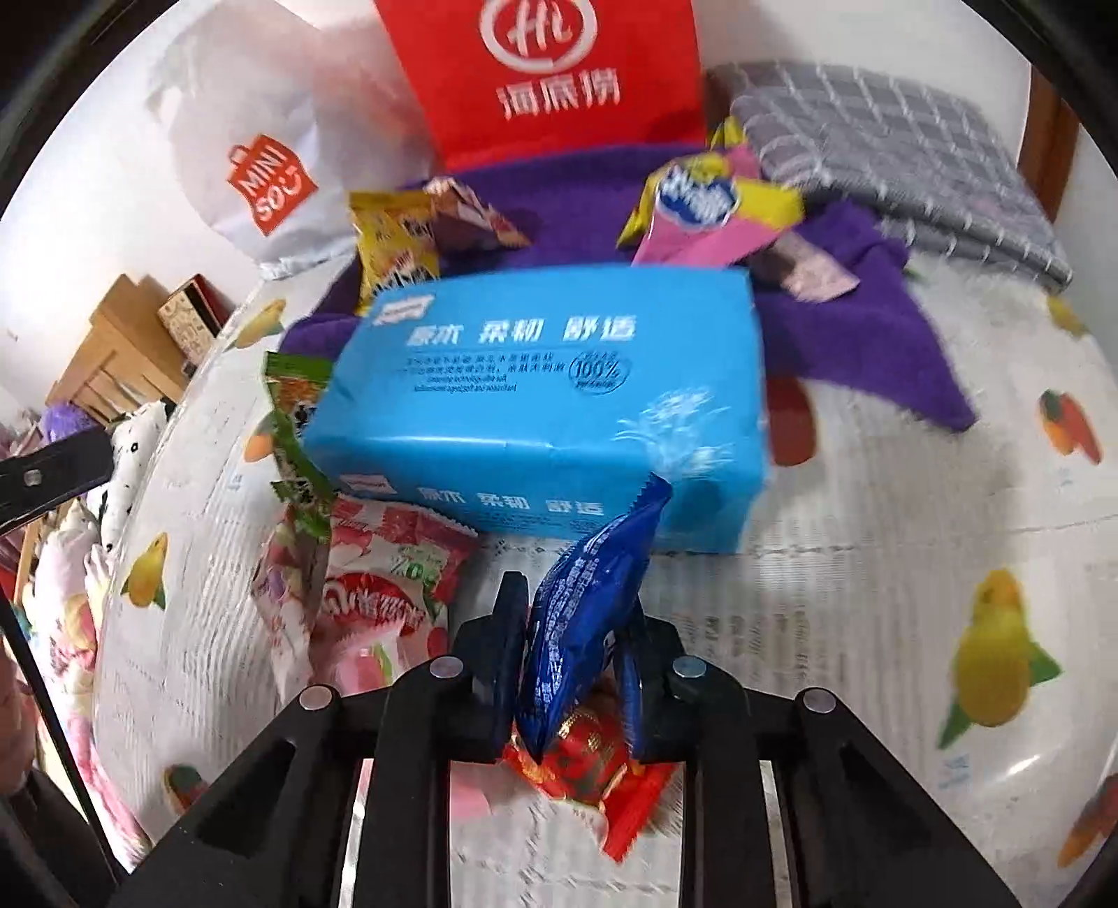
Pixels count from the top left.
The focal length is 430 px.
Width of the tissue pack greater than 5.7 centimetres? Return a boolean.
True
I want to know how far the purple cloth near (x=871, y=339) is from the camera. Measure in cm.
14.1 centimetres.
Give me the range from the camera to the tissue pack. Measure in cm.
11.7 centimetres.
